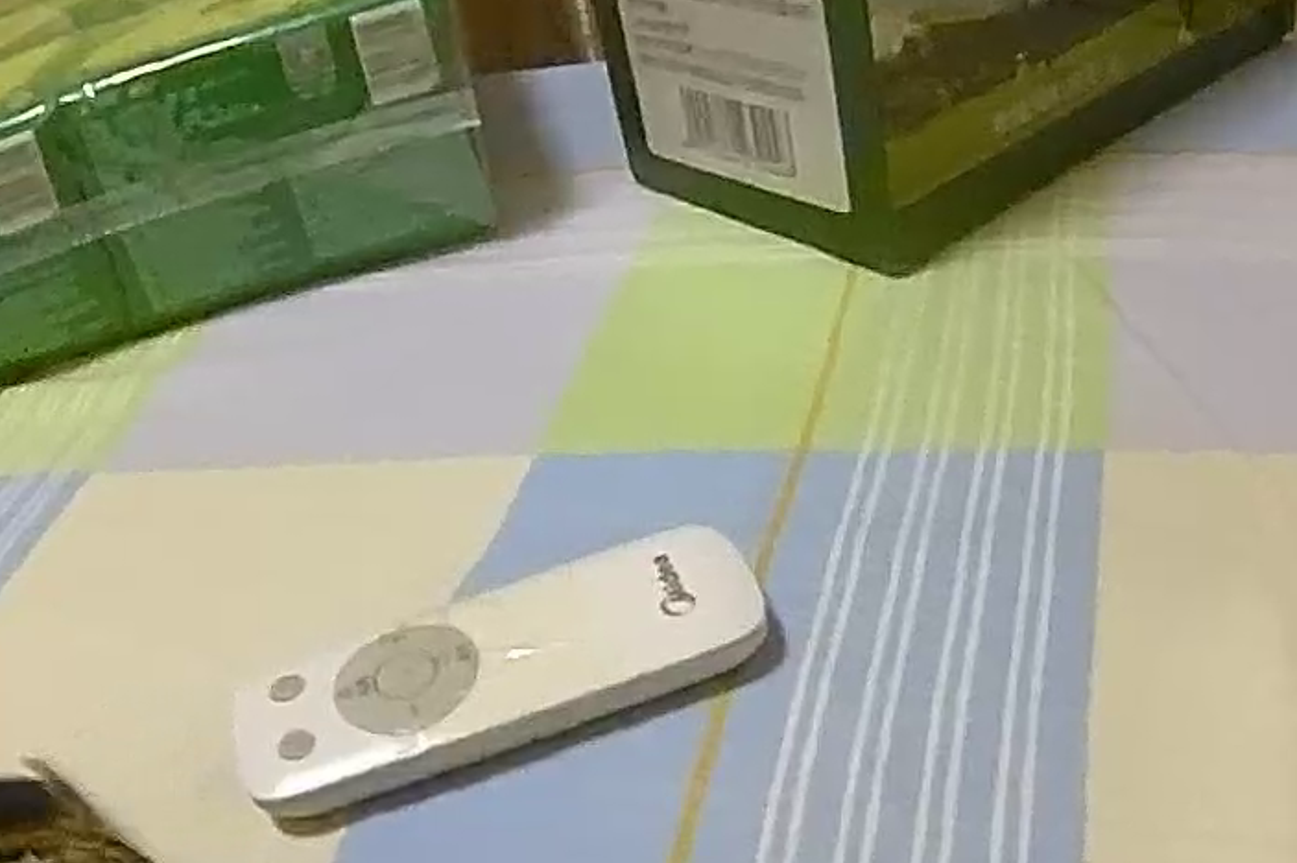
max dimension of the white remote control at (548, 653) (millimeters): 115
